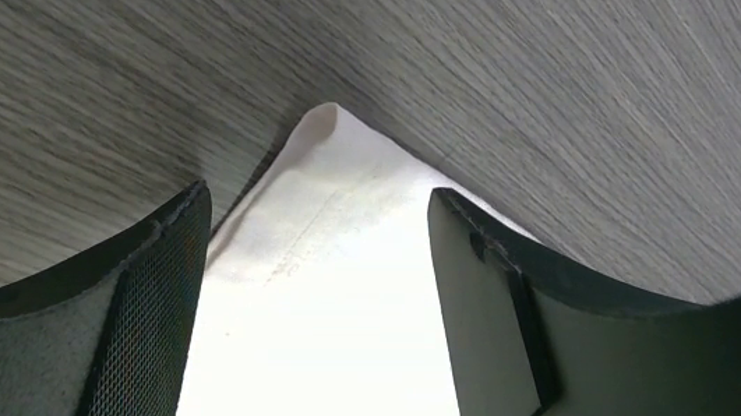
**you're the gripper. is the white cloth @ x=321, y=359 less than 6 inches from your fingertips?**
yes

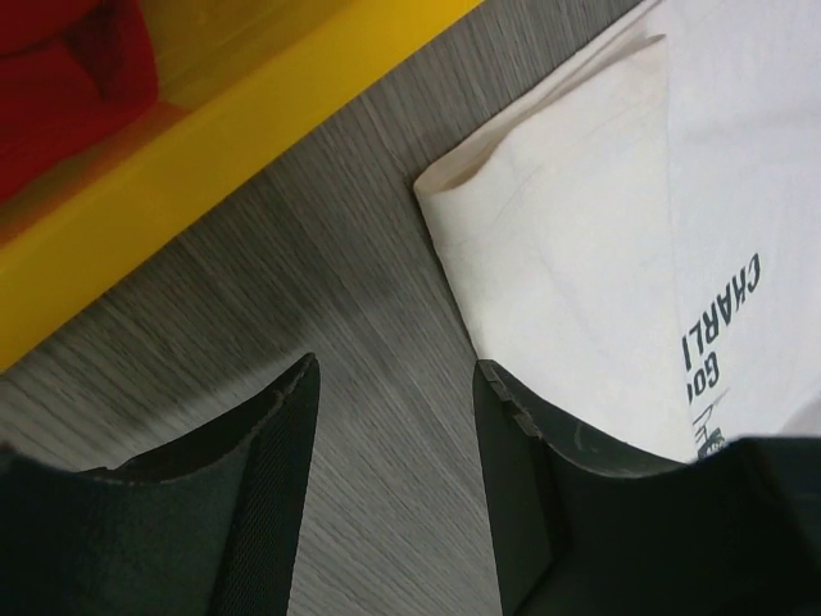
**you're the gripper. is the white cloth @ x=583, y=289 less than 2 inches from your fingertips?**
no

